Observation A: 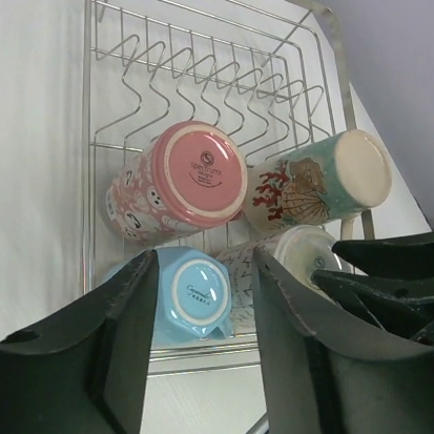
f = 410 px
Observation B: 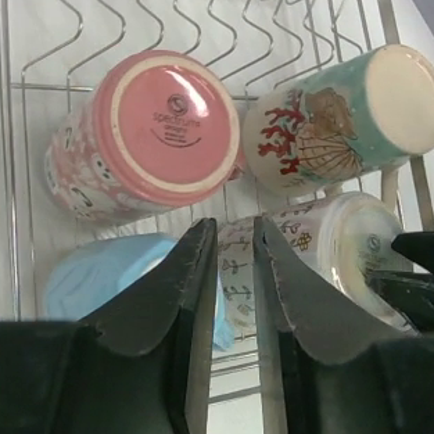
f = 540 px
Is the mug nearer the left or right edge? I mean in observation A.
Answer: right
